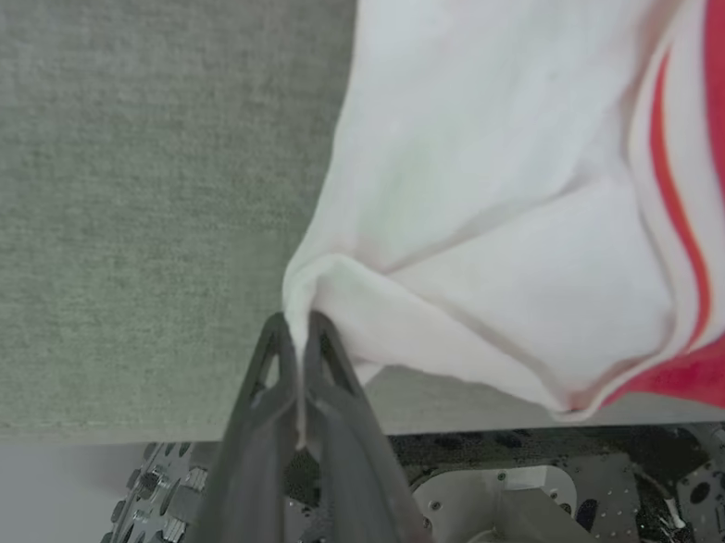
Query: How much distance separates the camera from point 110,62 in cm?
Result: 8.0
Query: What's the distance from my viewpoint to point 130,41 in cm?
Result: 7.9
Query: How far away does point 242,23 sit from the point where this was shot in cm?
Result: 8.4
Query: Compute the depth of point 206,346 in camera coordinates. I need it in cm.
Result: 10.8
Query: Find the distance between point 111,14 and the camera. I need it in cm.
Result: 7.7
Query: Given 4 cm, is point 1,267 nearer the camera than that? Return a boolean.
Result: false
